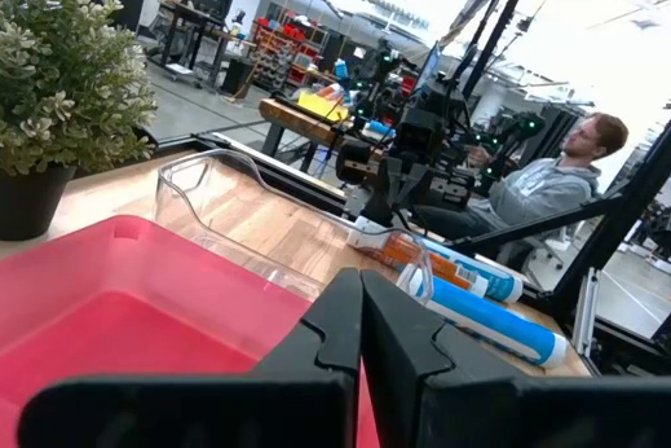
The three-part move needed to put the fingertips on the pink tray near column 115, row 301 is 19 centimetres to the left, 13 centimetres down and 21 centimetres forward.
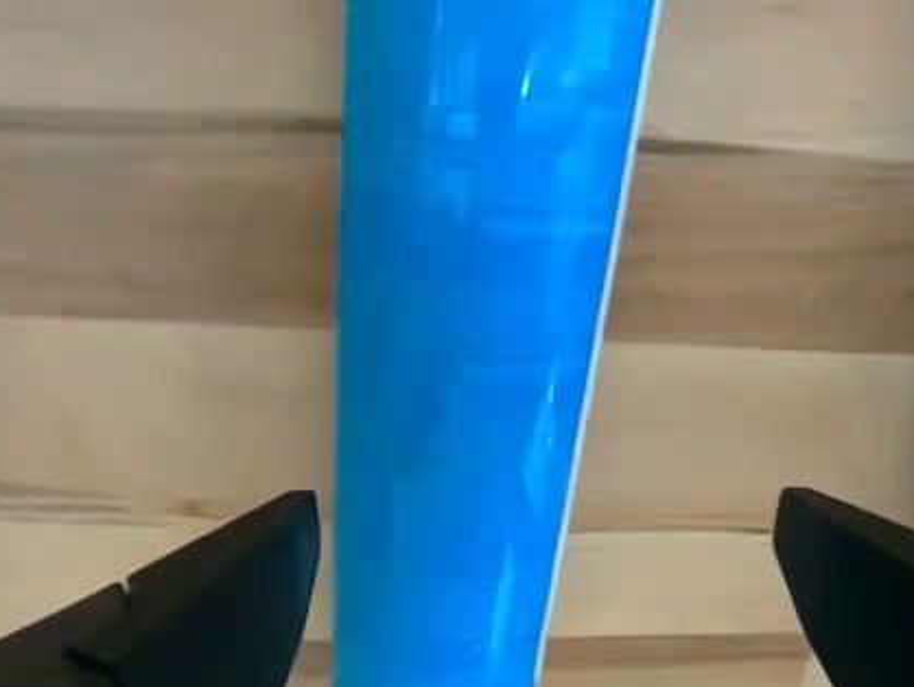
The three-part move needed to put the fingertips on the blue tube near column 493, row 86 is 1 centimetre to the left, 6 centimetres up and 0 centimetres forward.
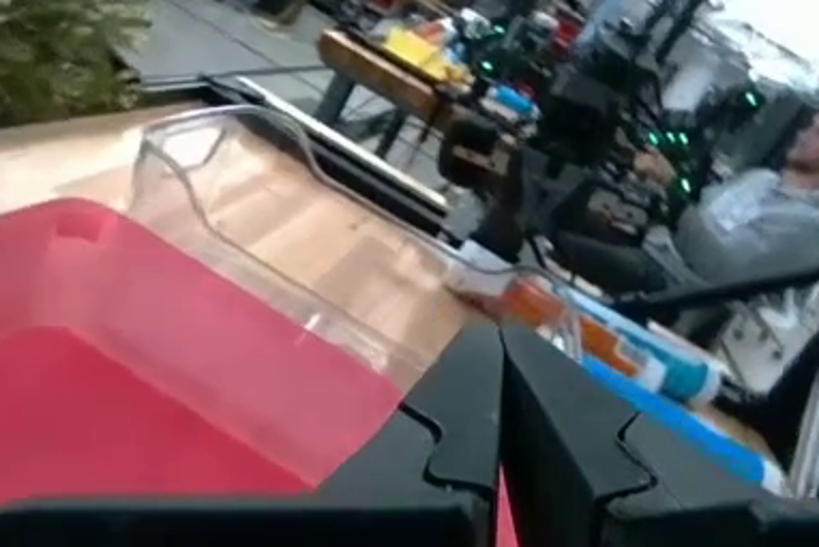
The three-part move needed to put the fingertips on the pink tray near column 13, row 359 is 21 centimetres to the left, 11 centimetres down and 18 centimetres forward.
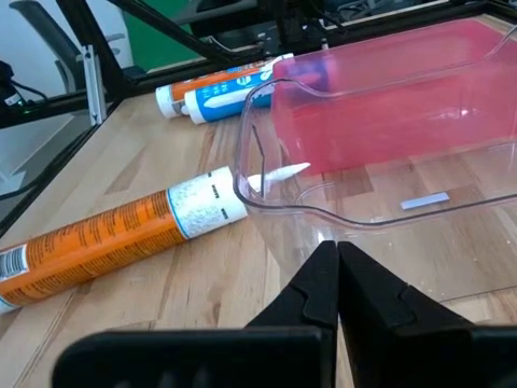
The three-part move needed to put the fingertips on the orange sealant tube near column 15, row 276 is 23 centimetres to the left, 9 centimetres down and 12 centimetres forward.
